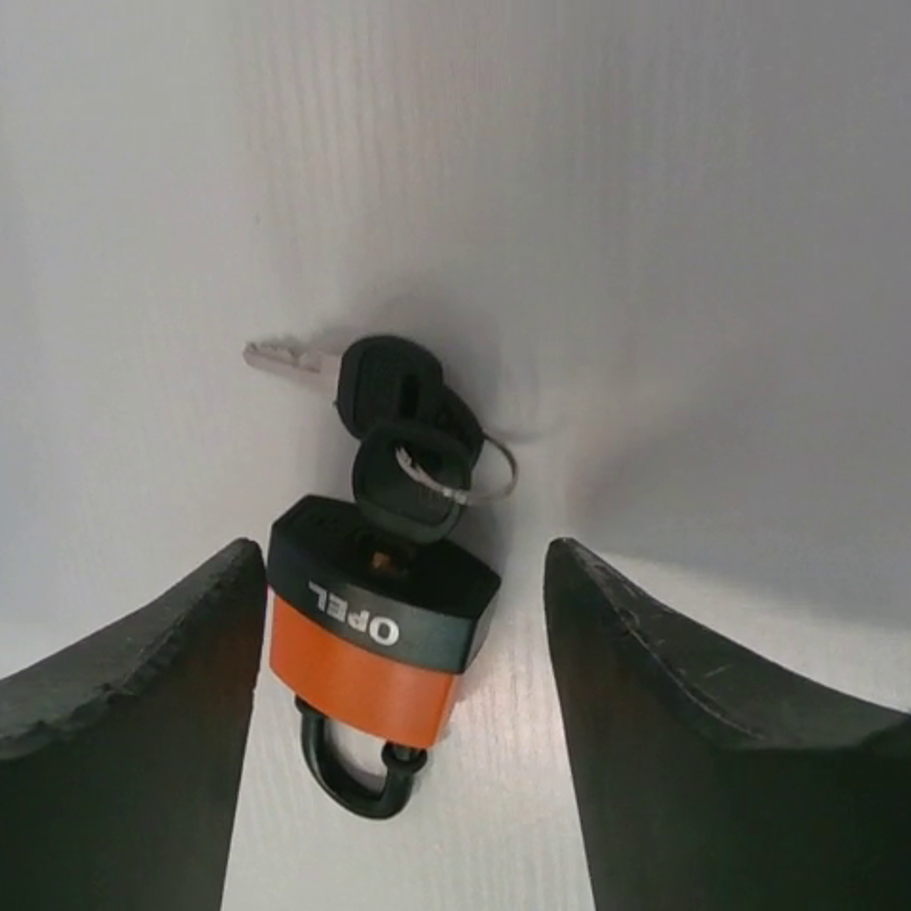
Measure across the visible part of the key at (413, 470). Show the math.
True span ≈ 2.0 cm
Opposite edges: (393, 533), (429, 425)
Span in pixels = √((429 - 393)² + (533 - 425)²) = 114 px
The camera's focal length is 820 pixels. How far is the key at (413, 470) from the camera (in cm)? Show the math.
Depth = focal length · true span / span in pixels = 820 · 2.0 / 114 = 14.4 cm
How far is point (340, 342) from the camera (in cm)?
17.0
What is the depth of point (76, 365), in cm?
21.8
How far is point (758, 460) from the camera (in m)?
0.13
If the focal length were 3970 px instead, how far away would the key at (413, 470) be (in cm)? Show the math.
Depth = focal length · true span / span in pixels = 3970 · 2.0 / 114 = 69.6 cm
